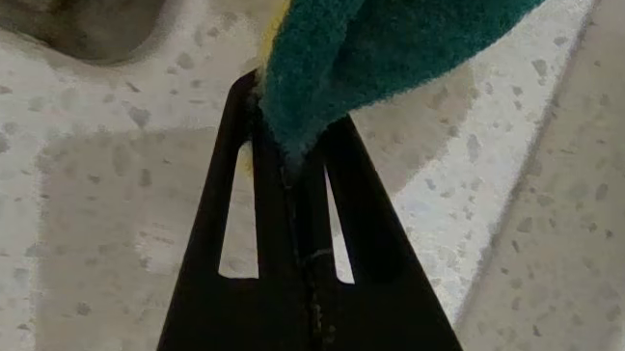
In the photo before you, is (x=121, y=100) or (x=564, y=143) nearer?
(x=121, y=100)

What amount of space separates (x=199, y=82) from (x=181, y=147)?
0.045 feet

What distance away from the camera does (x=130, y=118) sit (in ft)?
0.395

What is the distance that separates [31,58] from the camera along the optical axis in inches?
4.33

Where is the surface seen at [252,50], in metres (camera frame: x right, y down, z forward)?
(-0.013, -0.026, 0.128)

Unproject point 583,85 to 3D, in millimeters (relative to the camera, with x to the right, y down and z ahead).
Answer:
(65, -22, 160)

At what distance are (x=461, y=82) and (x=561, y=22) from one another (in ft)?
0.103

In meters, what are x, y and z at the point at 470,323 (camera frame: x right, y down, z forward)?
(0.038, 0.036, 0.164)

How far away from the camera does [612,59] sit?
0.157 metres

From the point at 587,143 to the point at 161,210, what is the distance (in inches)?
3.99

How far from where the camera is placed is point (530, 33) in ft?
0.516

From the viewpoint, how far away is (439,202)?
0.156 meters

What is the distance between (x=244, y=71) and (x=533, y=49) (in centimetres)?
7.5

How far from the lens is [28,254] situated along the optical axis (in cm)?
11.8

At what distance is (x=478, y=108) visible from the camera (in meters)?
0.155

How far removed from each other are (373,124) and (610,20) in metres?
0.065

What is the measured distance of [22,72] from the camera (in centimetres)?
11.0

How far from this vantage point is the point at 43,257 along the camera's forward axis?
11.9cm

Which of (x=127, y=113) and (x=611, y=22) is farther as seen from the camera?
(x=611, y=22)

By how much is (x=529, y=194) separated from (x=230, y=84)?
0.081 meters
